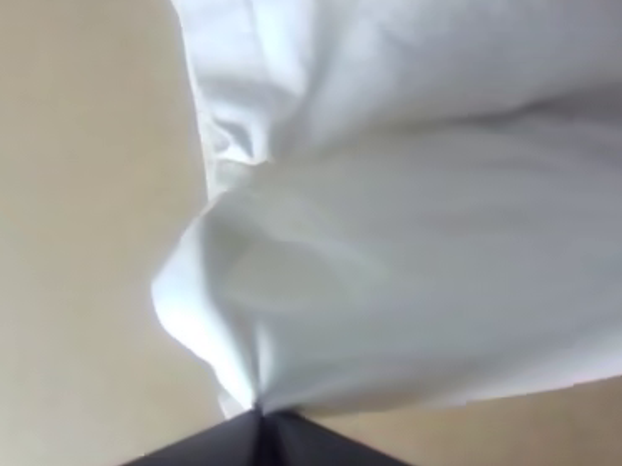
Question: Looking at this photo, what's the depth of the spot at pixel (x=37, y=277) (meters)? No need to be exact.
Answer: 0.23 m

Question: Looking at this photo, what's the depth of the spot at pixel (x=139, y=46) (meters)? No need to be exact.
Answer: 0.26 m

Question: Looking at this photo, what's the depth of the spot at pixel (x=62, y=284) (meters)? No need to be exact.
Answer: 0.23 m

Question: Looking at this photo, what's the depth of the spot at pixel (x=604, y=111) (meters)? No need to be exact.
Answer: 0.25 m

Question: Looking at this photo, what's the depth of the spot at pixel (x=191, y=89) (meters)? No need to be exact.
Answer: 0.25 m

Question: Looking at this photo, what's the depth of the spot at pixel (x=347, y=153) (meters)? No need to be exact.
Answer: 0.23 m

